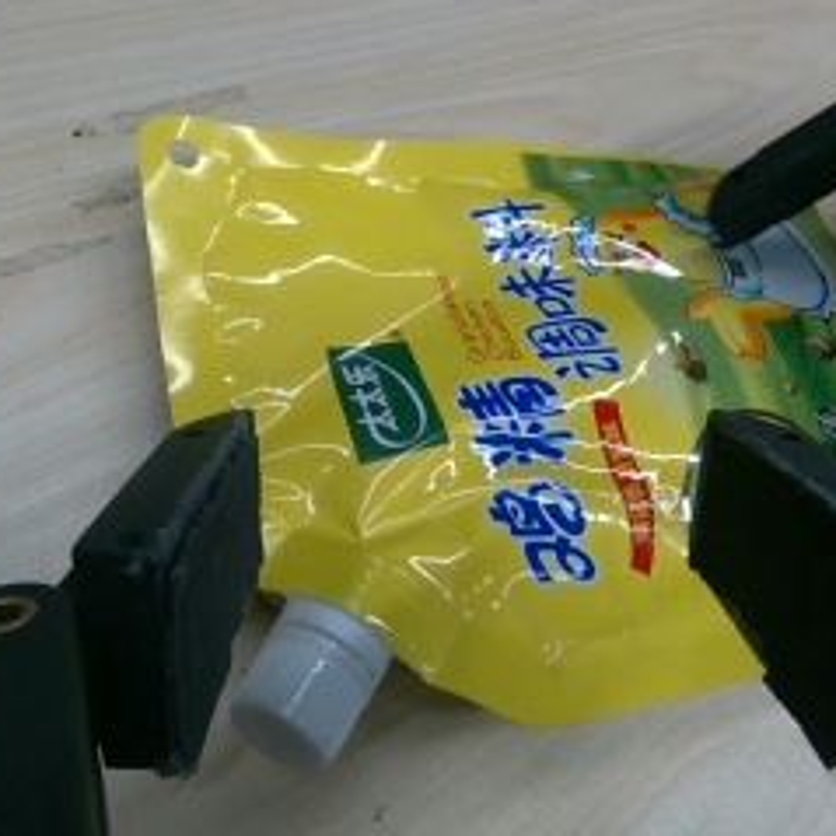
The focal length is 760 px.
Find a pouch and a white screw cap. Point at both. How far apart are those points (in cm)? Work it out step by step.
Pouch: at (494, 379), depth ≈ 16.4 cm
White screw cap: at (306, 683), depth ≈ 12.7 cm
Offset across the image ≈ 6.4 cm
Depth offset = 16.4 - 12.7 = 3.7 cm
Distance = √(offset across the image² + depth offset²) = √(6.4² + 3.7²) = 7.4 cm
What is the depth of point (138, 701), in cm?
6.9
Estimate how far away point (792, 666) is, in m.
0.08
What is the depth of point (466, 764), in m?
0.15
